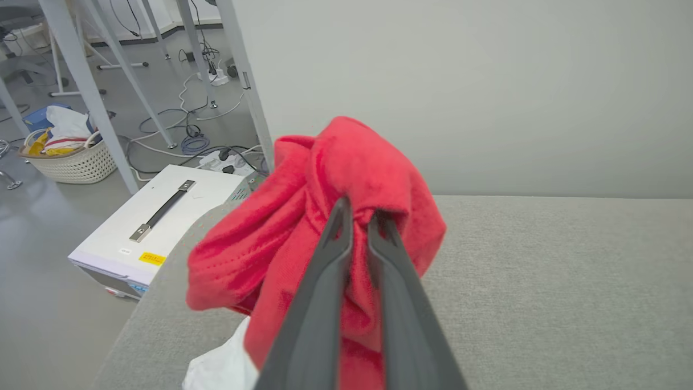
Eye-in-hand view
sensor-to-wicker basket distance - 91.2 cm
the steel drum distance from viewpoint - no steel drum visible
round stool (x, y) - not in view
